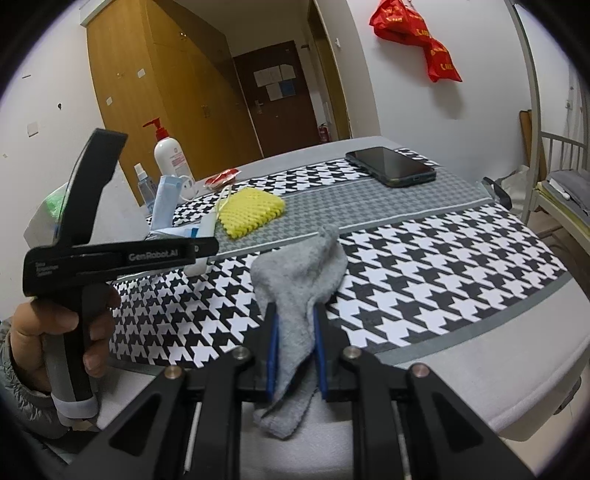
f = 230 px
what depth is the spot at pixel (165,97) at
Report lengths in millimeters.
1087 millimeters

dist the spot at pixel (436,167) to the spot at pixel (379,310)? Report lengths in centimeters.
26.6 centimeters

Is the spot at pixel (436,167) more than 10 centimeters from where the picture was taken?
yep

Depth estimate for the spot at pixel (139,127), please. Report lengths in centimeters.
113.7 centimeters

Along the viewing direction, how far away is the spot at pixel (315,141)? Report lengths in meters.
3.562 meters

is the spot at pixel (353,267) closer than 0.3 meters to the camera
yep

